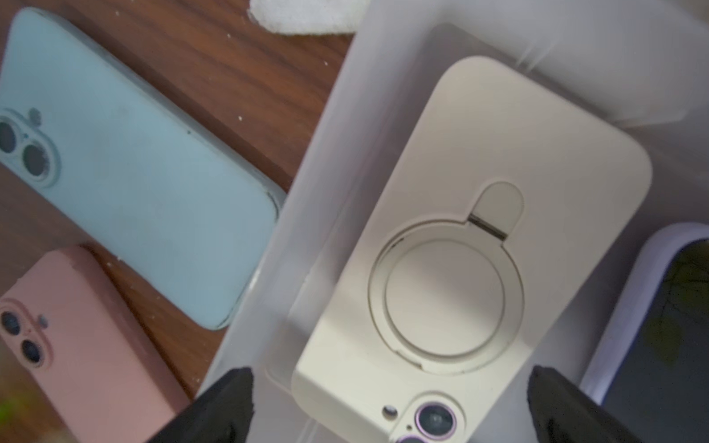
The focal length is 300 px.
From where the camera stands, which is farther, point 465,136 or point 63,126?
point 63,126

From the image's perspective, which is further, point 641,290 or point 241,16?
point 241,16

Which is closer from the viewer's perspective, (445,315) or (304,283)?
(445,315)

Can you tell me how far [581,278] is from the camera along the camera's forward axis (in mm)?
105

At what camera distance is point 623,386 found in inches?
4.28

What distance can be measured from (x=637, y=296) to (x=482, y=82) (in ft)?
0.308

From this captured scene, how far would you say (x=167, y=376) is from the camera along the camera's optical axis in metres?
0.173

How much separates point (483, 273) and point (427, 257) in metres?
0.022

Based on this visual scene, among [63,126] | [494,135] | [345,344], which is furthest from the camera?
[63,126]

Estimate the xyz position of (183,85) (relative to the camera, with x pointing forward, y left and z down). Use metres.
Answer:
(0.146, 0.080, -0.060)

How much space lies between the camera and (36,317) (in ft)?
0.590

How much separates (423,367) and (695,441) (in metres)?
0.104

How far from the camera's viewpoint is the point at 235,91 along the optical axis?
5.52 inches

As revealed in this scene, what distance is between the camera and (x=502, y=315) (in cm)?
11.2

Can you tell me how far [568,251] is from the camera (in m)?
0.105

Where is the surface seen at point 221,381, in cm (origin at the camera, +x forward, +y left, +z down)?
(8.3, 3.5, 4.0)

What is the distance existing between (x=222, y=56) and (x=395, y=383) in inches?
6.08

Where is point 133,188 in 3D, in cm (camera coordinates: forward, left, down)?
(15.0, 10.5, -1.5)

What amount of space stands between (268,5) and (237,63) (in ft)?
0.093

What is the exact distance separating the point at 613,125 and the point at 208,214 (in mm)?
171

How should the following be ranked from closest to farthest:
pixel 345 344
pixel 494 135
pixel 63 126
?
pixel 494 135
pixel 345 344
pixel 63 126

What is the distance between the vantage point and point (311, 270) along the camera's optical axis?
144 mm

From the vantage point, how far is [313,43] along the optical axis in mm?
128
